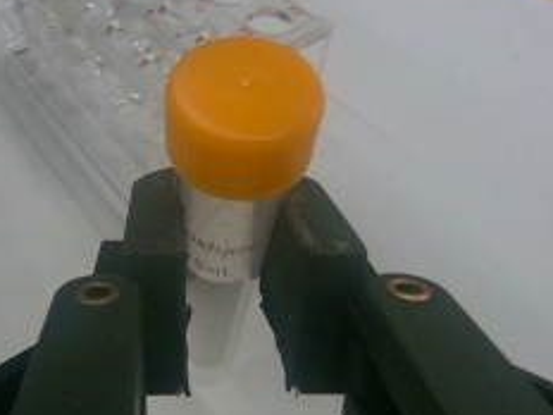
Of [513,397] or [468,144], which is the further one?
[468,144]

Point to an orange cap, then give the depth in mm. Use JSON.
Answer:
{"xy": [244, 113], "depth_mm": 66}

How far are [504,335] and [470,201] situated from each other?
0.210 ft

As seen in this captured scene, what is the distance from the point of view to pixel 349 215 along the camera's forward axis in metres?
0.235

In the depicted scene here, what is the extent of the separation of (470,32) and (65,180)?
0.252 meters

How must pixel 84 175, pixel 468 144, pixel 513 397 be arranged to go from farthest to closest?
pixel 468 144, pixel 84 175, pixel 513 397

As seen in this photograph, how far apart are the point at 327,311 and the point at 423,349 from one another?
19 millimetres

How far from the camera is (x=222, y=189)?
71mm

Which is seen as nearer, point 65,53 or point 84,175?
point 65,53

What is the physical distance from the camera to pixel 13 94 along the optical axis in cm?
25.2

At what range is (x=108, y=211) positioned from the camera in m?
0.217

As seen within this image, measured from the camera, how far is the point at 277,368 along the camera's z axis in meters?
0.187

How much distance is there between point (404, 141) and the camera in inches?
10.55

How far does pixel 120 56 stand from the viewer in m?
0.176

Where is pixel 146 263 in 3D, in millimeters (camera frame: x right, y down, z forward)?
(-19, 8, 74)

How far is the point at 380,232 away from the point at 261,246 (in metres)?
0.149

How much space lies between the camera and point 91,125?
9.66 inches

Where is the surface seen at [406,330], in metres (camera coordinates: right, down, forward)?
(0.016, 0.016, 0.069)
